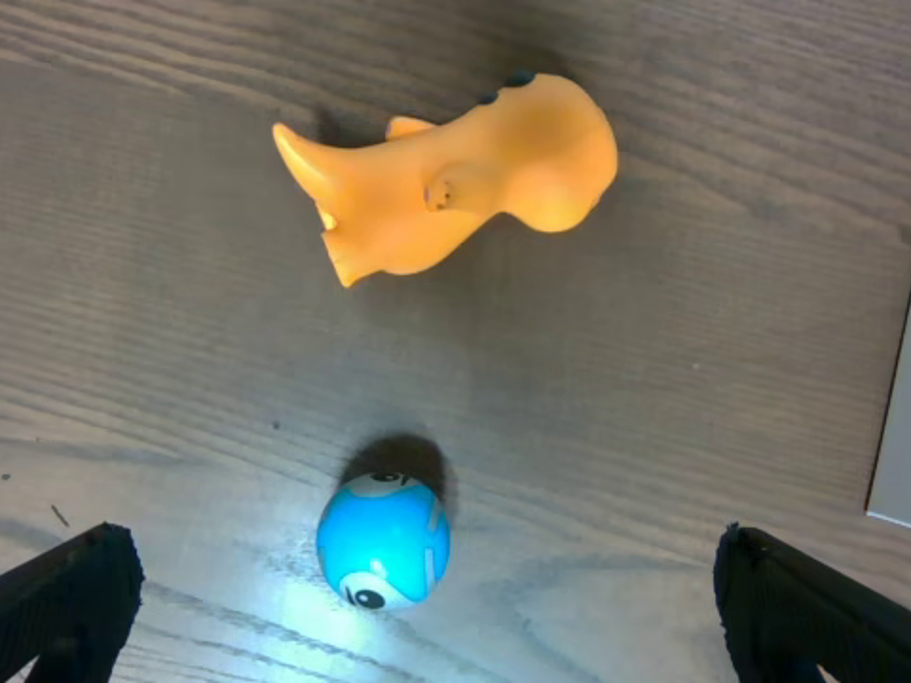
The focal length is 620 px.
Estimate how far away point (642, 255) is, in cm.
31.6
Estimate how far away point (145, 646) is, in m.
0.302
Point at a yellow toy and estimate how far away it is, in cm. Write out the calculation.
Location: (519, 160)
Endpoints: (317, 204), (614, 141)
Apparent span = sqrt((614 - 317)**2 + (204 - 141)**2) = 304 px
Physical span ~ 13.0 cm
Depth = focal length * physical span / apparent span = 620 * 13.0 / 304 = 26.5 cm
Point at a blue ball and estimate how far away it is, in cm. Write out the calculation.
Location: (384, 524)
Endpoints: (383, 475), (383, 608)
Apparent span = 608 - 475 = 133 px
Physical span ~ 5.4 cm
Depth = focal length * physical span / apparent span = 620 * 5.4 / 133 = 25.2 cm
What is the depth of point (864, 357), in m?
0.315
